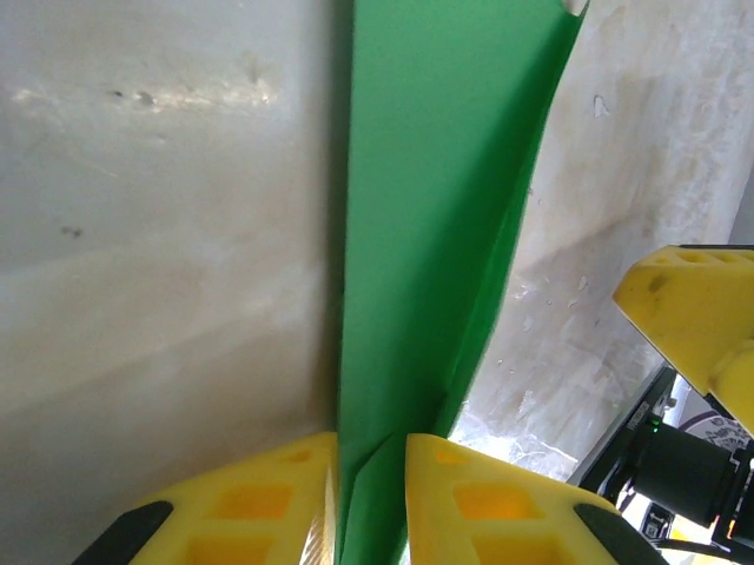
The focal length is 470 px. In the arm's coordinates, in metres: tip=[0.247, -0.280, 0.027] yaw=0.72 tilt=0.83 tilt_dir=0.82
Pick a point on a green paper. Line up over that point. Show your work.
Green paper: at (436, 212)
Going straight down, the gripper lands at: (336, 431)
Offset right in the image ≈ 0.031 m
Offset up in the image ≈ 0.043 m
Image right, in the arm's axes = (cos(yaw), sin(yaw)) = (cos(0.72), sin(0.72)) = (0.752, 0.659)
Image up, in the arm's axes = (-sin(yaw), cos(yaw)) = (-0.659, 0.752)
Move = offset right * image right + offset up * image up = 0.031 * (0.752, 0.659) + 0.043 * (-0.659, 0.752) = (-0.005, 0.053) m
New position = tip + move = (0.247, -0.280) + (-0.005, 0.053) = (0.242, -0.227) m
Length of the move = sqrt((-0.005)^2 + 0.053^2) = 0.053 m
Already lined up (within 0.02 m)? 0.053 >= 0.02, so no
